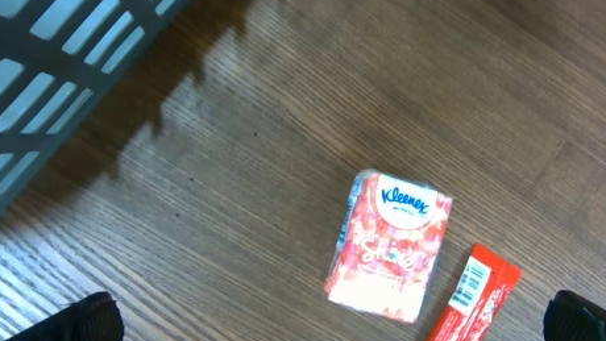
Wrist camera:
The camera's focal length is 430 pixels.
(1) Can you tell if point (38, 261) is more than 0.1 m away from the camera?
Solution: Yes.
